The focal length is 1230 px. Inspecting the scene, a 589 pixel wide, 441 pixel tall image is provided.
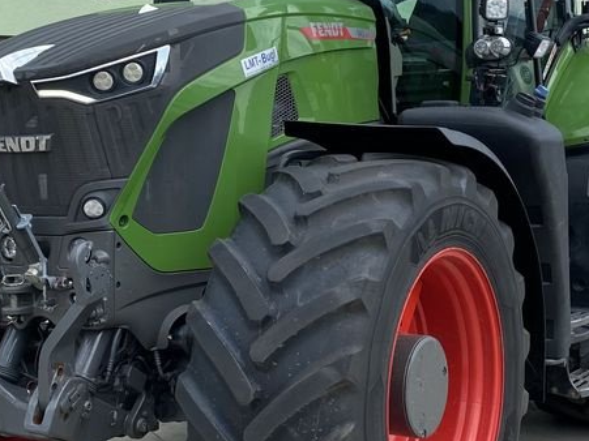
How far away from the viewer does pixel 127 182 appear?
3352 millimetres

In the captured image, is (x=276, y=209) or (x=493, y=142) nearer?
(x=276, y=209)

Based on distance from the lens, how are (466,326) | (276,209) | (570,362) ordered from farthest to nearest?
(570,362) > (466,326) > (276,209)

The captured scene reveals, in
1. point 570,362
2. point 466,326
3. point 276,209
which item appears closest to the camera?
point 276,209

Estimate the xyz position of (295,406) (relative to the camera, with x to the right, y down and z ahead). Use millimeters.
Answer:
(3, 439, 2917)

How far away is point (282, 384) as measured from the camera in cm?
295

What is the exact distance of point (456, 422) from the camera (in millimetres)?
3748

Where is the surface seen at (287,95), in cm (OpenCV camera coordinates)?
(-2, -38, 375)

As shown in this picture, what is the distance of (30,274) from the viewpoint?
10.8 feet

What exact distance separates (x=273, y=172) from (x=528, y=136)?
978 mm

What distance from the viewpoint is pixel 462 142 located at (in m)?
3.53

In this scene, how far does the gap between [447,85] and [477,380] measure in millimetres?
1192

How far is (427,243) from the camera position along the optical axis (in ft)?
10.8

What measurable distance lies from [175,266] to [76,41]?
0.69 metres

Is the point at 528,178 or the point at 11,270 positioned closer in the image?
the point at 11,270

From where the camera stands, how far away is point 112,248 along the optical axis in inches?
132

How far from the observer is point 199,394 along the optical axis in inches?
118

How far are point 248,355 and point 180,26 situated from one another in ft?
3.33

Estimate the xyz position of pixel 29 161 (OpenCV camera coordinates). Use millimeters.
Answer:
(-733, -165, 3398)

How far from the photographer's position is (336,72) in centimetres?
397

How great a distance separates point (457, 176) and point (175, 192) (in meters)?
0.80

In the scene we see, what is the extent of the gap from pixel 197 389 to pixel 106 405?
44cm

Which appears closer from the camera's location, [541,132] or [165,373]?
[165,373]
